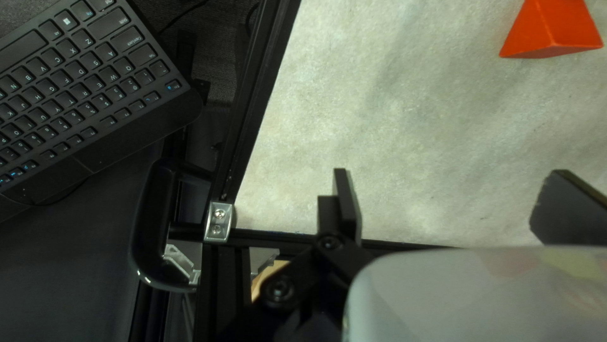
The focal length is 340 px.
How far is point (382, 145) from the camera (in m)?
0.275
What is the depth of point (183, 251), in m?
0.268
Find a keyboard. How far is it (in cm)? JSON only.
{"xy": [82, 94], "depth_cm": 36.0}
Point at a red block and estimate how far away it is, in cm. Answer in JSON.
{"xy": [550, 28], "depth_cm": 20.2}
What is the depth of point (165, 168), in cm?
38.7
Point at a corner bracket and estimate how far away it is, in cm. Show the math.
Position in the image: (218, 221)
Edges: (215, 242), (221, 202)
Apparent span = √((221 − 215)² + (242 − 202)²) = 40 px
Real span ≈ 3.4 cm
Depth = focal length × real span / apparent span = 340 × 3.4 / 40 = 28.9 cm
